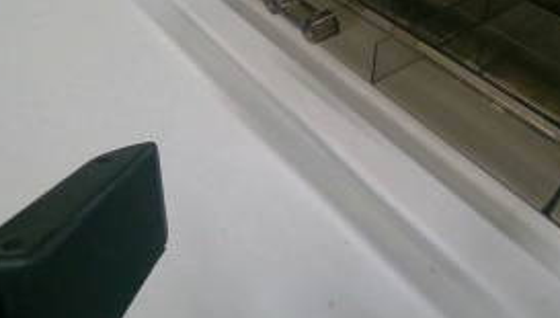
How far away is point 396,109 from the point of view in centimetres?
19.5

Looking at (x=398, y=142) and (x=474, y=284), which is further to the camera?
(x=398, y=142)

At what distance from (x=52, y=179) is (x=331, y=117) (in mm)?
108

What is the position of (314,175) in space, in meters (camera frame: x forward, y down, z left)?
(0.170, 0.006, -0.014)

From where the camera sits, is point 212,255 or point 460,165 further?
point 460,165

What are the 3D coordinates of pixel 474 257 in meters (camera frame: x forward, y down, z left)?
(0.145, 0.033, -0.065)

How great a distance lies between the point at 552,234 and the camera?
0.489ft

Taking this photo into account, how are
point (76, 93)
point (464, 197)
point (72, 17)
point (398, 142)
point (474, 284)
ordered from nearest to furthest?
point (474, 284) < point (464, 197) < point (398, 142) < point (76, 93) < point (72, 17)

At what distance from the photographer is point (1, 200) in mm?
165

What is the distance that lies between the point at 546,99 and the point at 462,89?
8.6 cm

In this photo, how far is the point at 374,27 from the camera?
0.145 m

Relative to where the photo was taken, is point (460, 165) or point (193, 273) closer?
point (193, 273)

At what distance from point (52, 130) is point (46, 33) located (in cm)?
7.4

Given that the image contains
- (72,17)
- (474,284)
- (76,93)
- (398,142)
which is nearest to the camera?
(474,284)

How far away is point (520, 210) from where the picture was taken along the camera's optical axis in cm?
15.7

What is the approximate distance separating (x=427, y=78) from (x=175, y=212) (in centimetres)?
9.6

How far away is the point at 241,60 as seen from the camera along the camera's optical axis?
219 millimetres

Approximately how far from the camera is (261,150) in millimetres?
179

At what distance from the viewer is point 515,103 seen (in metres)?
0.110

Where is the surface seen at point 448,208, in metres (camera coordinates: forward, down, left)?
(0.158, 0.018, -0.062)

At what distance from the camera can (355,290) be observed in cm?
13.9

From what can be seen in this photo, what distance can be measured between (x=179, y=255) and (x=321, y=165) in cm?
6.0

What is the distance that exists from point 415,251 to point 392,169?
36 mm
